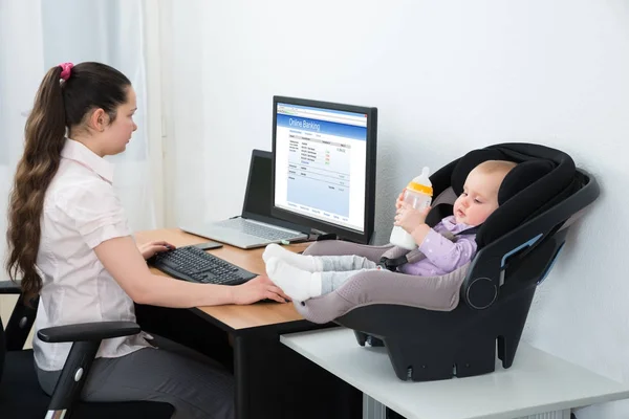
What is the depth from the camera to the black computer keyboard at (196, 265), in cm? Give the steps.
Edge pixels: (148, 260), (257, 275)
Real size parallel to the image plane ≈ 27.3 cm
Size in pixels = sqrt((257 - 148)^2 + (275 - 260)^2) = 110 px
Focal length ≈ 910 px
Distance = focal length * real size / size in pixels = 910 * 27.3 / 110 = 225.8 cm
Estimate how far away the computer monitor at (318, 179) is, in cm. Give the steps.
Edge pixels: (324, 101), (324, 235)
Real size parallel to the image plane ≈ 34.8 cm
Size in pixels = 235 - 101 = 134 px
Distance = focal length * real size / size in pixels = 910 * 34.8 / 134 = 236.3 cm
